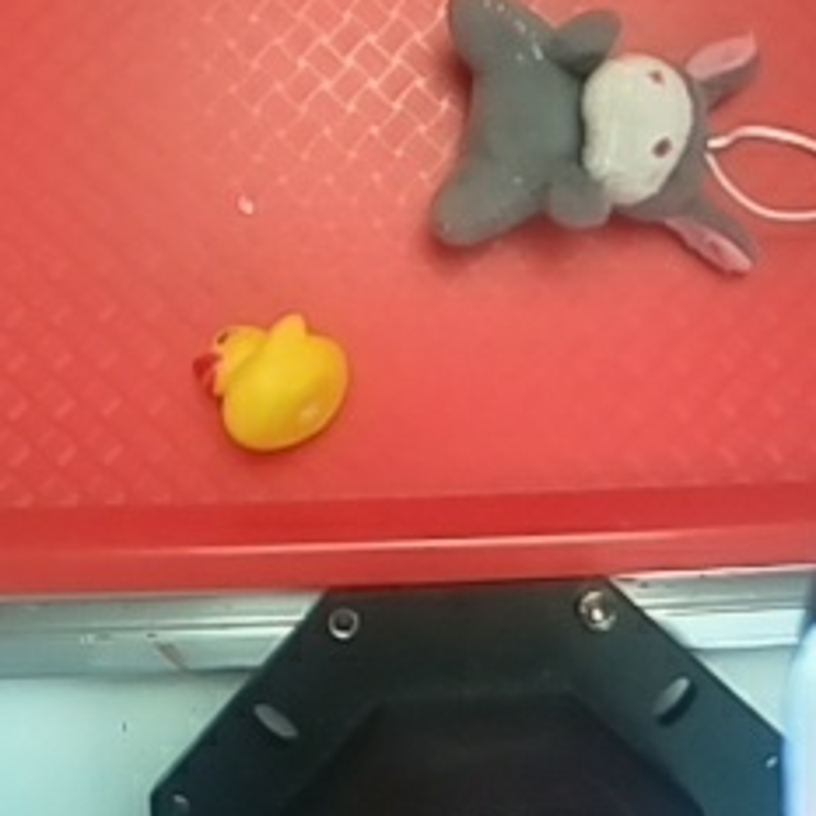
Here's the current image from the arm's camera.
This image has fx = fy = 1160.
Horizontal direction for moving the gray animal to the yellow rubber duck? (left/right)
A) left
B) right
Answer:
A) left
In the robot's view, is the yellow rubber duck wider than 6 centimetres?
A) Yes
B) No
Answer:
B) No
To head to the gray animal, should the yellow rubber duck move down or up in the image?
A) down
B) up
Answer:
B) up
